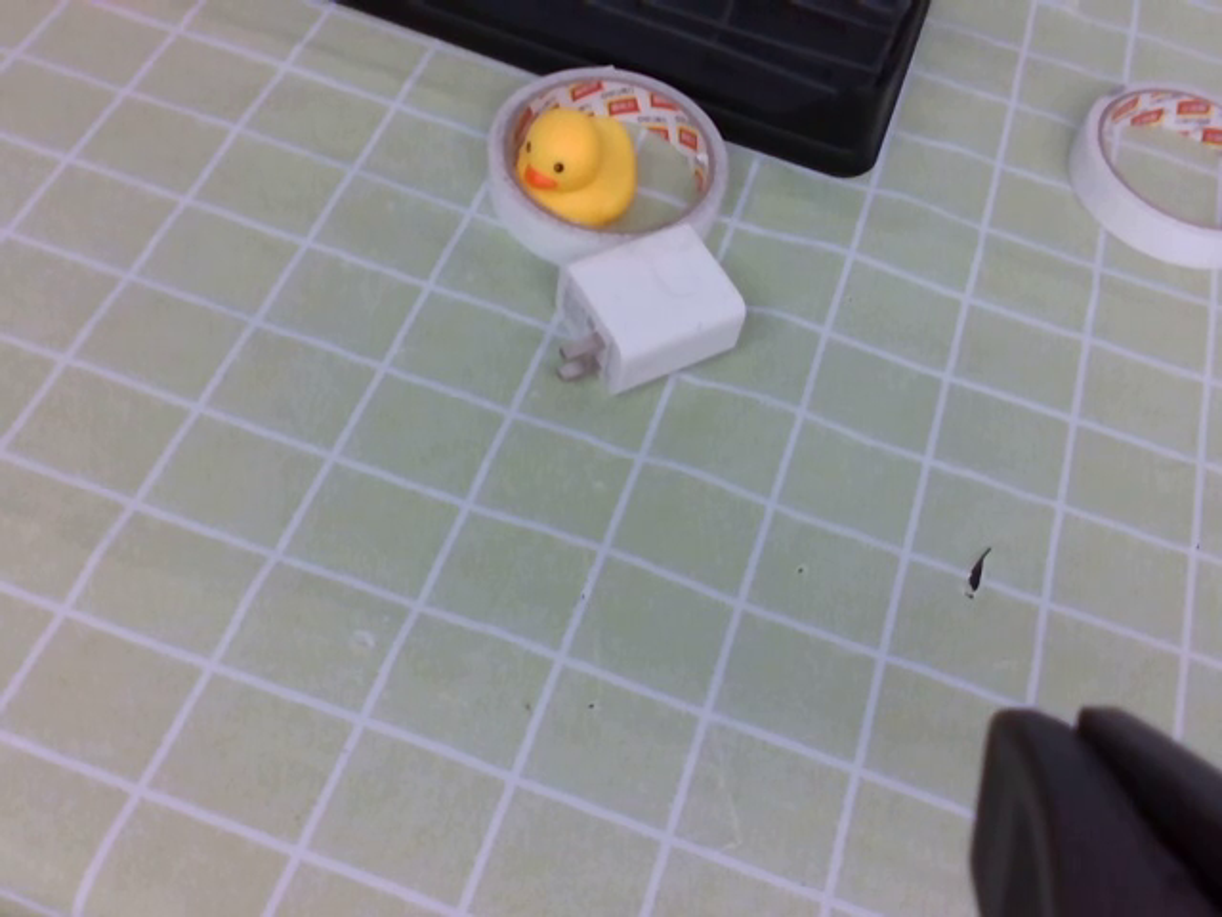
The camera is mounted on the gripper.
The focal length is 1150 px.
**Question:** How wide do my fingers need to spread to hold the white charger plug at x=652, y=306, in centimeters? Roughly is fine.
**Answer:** 6 centimeters

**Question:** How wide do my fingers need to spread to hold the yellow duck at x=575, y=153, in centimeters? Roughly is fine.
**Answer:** 5 centimeters

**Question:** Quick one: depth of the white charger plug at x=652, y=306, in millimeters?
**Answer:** 399 millimeters

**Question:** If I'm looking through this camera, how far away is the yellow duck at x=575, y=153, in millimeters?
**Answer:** 420 millimeters

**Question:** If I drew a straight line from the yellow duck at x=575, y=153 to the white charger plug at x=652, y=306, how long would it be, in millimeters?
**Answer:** 67 millimeters

